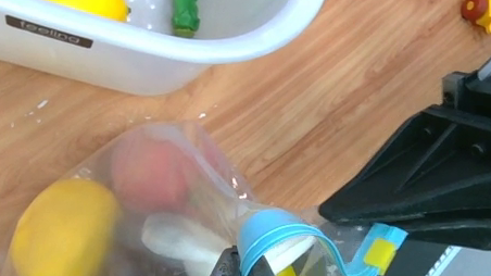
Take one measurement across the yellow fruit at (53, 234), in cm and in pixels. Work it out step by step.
Actual span ~ 5.9 cm
Endpoints: (17, 222), (106, 254)
Span in pixels = sqrt((106 - 17)**2 + (254 - 222)**2) = 95 px
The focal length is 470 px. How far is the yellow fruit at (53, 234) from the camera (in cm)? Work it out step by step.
Depth = focal length * actual span / span in pixels = 470 * 5.9 / 95 = 29.2 cm
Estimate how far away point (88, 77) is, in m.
0.337
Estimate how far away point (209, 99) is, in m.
0.402
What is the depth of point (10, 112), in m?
0.336
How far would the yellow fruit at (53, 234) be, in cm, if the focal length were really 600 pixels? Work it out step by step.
Depth = focal length * actual span / span in pixels = 600 * 5.9 / 95 = 37.3 cm
